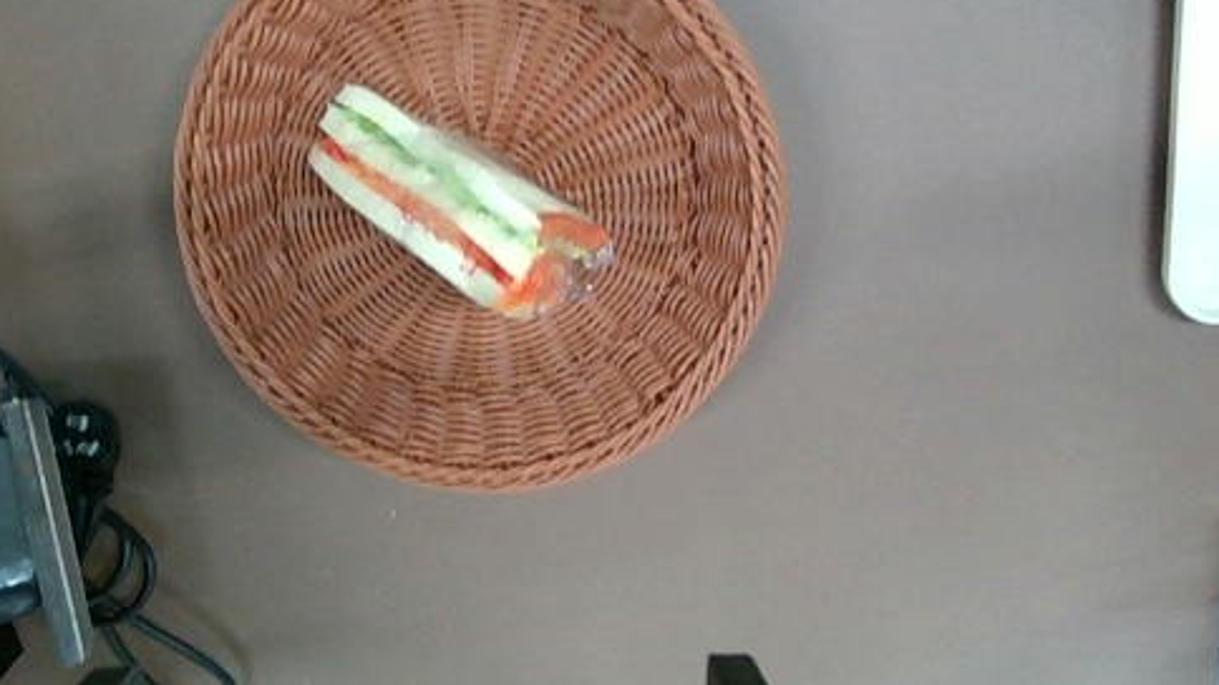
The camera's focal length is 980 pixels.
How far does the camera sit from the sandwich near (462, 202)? 42cm
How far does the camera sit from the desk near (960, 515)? 59cm
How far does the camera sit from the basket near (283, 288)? 52cm
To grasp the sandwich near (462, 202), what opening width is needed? 5cm
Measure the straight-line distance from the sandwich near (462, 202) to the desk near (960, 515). 37cm
